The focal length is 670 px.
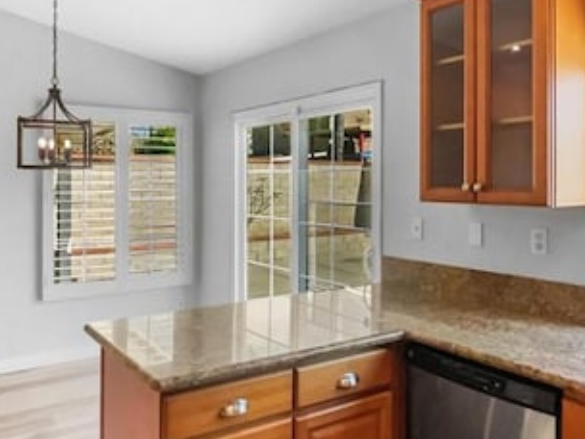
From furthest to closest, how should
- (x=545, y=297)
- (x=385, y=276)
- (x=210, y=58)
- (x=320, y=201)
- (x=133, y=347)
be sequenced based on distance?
(x=210, y=58) → (x=320, y=201) → (x=385, y=276) → (x=545, y=297) → (x=133, y=347)

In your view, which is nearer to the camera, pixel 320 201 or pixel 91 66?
pixel 320 201

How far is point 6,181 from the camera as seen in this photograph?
487 cm

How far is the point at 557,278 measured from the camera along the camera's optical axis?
269 centimetres

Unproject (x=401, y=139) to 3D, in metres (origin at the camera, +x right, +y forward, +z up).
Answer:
(0.55, 3.50, 0.39)

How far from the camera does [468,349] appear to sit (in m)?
2.12

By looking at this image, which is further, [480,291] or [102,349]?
[480,291]

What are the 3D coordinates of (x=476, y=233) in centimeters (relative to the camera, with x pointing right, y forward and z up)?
(82, 303, -7)

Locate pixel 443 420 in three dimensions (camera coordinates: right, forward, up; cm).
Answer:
(51, 220, -68)

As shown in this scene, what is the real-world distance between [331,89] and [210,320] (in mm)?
1975

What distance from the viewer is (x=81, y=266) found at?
16.9 feet

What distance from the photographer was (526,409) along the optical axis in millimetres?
1912

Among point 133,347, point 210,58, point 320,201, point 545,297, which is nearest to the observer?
point 133,347

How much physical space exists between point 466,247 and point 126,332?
161 cm

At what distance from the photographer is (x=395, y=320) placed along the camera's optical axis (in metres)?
2.57

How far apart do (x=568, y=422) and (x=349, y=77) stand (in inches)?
99.1

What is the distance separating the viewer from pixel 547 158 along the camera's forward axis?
2403 mm

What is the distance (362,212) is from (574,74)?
155cm

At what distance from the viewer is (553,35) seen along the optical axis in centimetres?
240

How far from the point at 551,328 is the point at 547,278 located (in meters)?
0.30

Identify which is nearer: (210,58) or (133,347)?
(133,347)

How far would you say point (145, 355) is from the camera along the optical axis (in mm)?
1966

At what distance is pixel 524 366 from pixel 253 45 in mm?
3250
